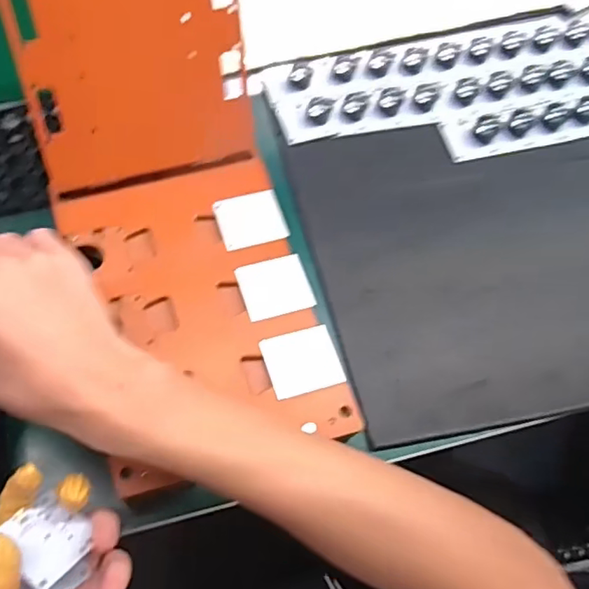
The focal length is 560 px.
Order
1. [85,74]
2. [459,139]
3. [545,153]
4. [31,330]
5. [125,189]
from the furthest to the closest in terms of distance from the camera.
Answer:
[545,153] > [459,139] > [125,189] > [85,74] > [31,330]

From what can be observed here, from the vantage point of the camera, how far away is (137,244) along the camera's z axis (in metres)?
0.414

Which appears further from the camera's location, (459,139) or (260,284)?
(459,139)

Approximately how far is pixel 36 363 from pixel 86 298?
4.6cm

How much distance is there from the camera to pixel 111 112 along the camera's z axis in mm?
400

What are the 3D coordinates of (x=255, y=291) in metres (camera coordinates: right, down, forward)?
(-0.032, -0.001, 0.413)

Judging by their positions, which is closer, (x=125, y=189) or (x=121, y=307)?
(x=121, y=307)

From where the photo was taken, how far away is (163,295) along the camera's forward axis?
0.400 m

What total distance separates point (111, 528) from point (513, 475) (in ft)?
2.493

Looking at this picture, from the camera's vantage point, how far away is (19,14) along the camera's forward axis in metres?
0.353

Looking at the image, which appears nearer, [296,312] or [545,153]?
[296,312]

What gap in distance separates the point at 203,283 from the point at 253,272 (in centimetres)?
3.8

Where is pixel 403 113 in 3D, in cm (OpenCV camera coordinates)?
(9.1, -16.1, 54.6)

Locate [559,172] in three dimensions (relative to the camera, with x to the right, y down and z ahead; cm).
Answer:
(25.7, -11.9, 63.2)

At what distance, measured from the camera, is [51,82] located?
1.227 feet

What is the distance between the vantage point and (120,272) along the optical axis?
1.315ft

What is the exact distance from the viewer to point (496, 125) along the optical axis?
542 mm

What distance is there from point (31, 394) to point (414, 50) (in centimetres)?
47.8

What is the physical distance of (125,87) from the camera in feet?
1.309

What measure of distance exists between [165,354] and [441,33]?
17.00 inches

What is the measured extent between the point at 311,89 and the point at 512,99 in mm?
185

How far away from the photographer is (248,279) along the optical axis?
1.368 feet

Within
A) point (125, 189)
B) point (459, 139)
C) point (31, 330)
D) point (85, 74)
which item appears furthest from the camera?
point (459, 139)
